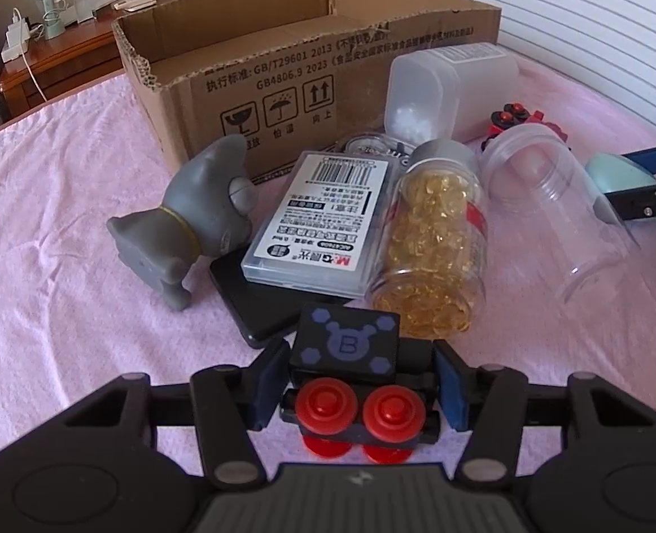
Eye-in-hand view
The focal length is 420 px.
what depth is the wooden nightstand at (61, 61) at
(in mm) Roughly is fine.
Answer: approximately 676 mm
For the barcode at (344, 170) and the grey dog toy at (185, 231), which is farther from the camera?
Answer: the barcode
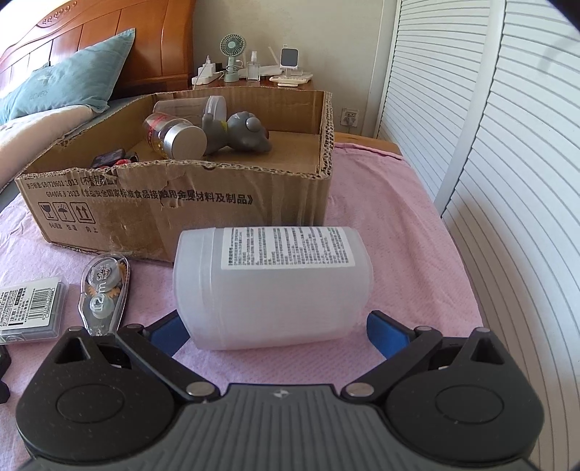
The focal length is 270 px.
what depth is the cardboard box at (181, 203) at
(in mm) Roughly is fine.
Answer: approximately 138 mm
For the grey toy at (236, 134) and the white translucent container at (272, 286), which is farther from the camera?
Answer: the grey toy
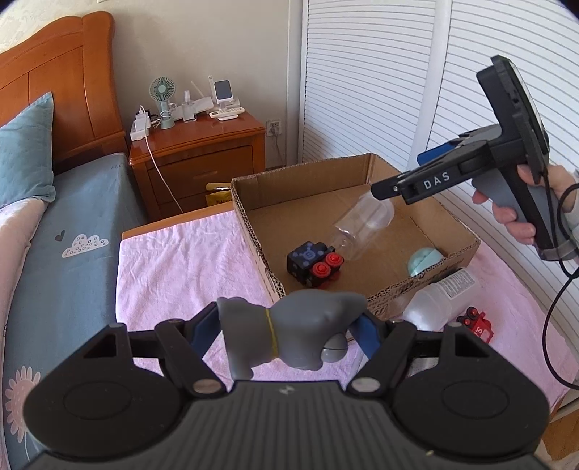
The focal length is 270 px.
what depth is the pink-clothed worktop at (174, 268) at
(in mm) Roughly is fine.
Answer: approximately 344 mm
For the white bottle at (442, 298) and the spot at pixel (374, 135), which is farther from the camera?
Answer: the spot at pixel (374, 135)
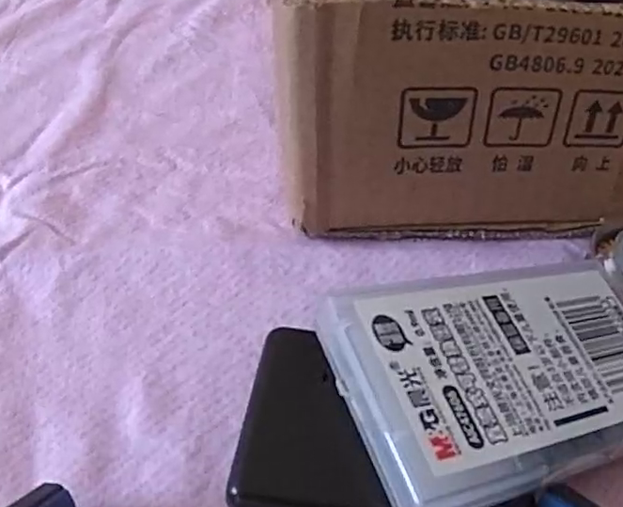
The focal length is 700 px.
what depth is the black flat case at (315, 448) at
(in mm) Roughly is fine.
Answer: approximately 150 mm
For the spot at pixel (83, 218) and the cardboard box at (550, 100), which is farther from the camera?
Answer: the spot at pixel (83, 218)
